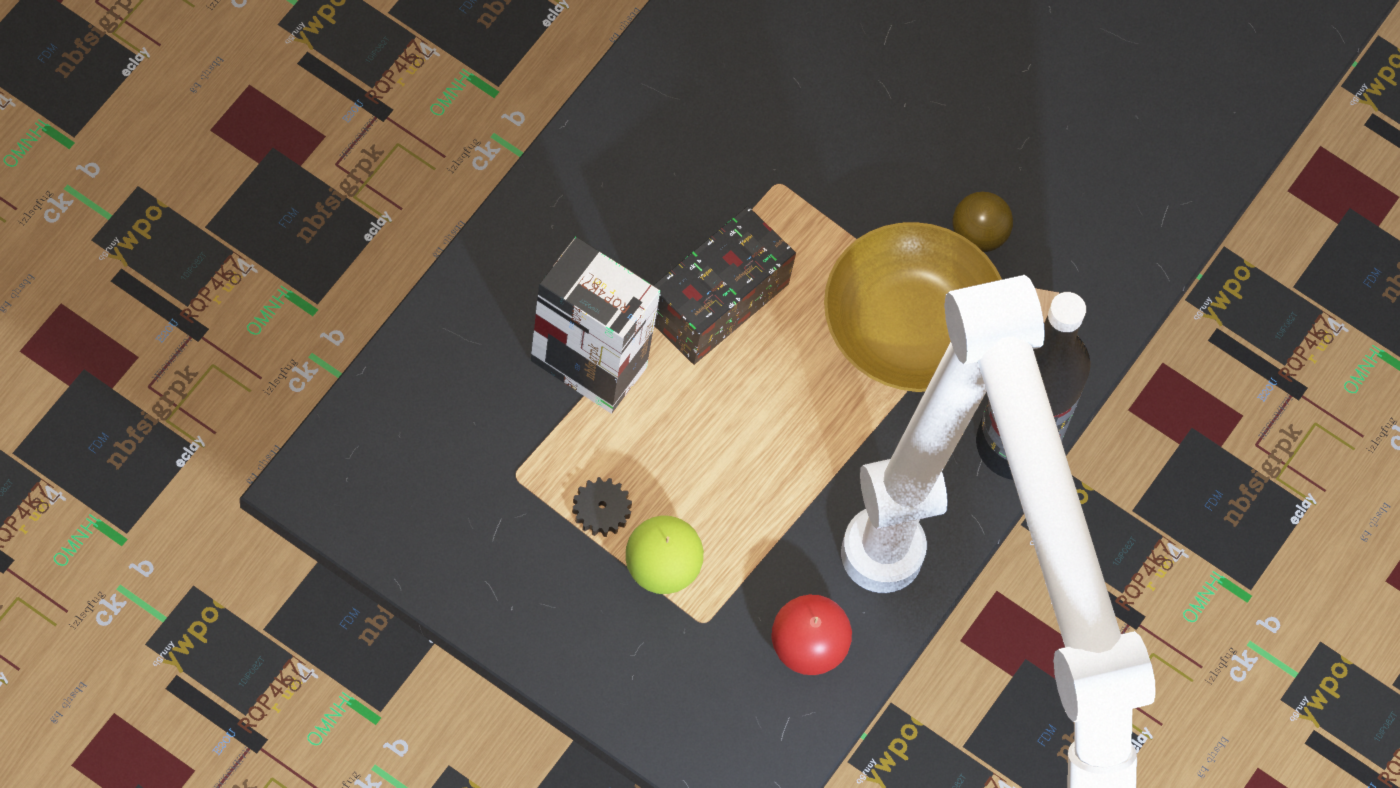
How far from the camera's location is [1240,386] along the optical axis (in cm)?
469.6

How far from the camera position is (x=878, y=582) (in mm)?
3870

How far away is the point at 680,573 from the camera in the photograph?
383.0 cm

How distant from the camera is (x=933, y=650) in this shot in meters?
4.55

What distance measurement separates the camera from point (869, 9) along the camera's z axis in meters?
4.13

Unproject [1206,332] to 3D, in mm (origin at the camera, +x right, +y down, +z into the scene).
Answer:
(556, -68, 4718)

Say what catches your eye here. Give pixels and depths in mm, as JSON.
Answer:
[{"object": "ball", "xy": [983, 220], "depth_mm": 3993}, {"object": "bowl", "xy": [900, 299], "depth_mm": 4007}]

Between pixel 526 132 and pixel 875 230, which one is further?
pixel 526 132

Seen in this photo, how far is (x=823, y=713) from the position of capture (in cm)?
384.7

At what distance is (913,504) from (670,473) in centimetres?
28.8

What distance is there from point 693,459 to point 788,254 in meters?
0.21

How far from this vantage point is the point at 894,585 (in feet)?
12.72

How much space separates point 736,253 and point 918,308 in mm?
190

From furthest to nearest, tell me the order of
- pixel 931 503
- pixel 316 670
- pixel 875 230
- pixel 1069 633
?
1. pixel 316 670
2. pixel 875 230
3. pixel 931 503
4. pixel 1069 633

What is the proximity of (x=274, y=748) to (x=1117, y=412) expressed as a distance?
98.6 centimetres

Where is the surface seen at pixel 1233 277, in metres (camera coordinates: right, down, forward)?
(0.590, -0.129, 4.747)

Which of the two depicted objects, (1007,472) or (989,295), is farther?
(1007,472)

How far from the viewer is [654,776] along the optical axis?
381.1 cm
